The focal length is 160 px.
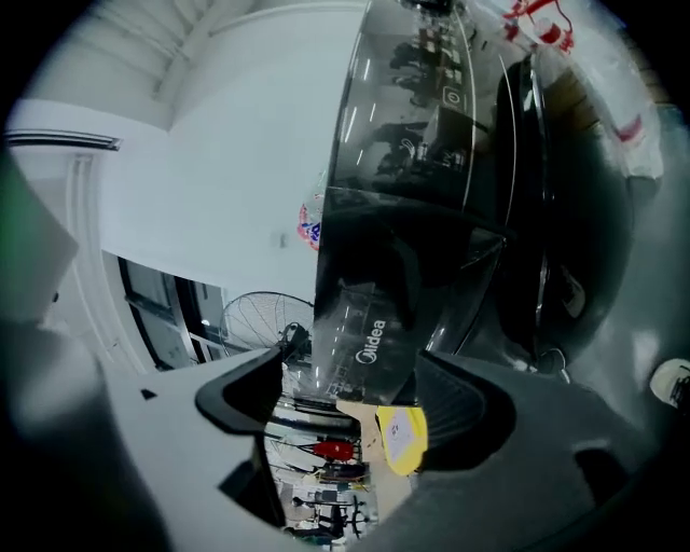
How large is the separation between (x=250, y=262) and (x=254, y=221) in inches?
10.34

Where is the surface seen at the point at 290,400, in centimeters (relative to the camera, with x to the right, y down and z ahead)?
(-78.2, 178.8, 186.9)

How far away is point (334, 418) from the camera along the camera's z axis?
193.6cm

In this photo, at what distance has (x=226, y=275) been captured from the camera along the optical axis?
98.2cm

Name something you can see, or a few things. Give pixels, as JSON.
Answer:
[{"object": "detergent drawer", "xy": [364, 339]}]

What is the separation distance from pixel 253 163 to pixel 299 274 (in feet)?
2.41

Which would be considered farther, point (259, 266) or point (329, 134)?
point (259, 266)

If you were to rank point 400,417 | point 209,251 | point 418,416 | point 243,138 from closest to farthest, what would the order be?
point 418,416, point 400,417, point 243,138, point 209,251

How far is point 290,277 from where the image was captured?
98.4cm

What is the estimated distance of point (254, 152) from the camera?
0.76m

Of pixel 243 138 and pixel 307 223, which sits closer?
pixel 307 223

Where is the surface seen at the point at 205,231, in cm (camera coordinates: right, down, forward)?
(-96.6, -28.7, 89.0)

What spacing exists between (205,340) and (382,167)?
2526 mm

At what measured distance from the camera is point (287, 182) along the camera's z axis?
32.30 inches

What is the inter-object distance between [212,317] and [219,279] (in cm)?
100.9

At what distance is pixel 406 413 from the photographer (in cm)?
41.5

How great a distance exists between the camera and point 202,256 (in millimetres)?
942

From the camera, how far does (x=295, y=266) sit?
96.4 centimetres
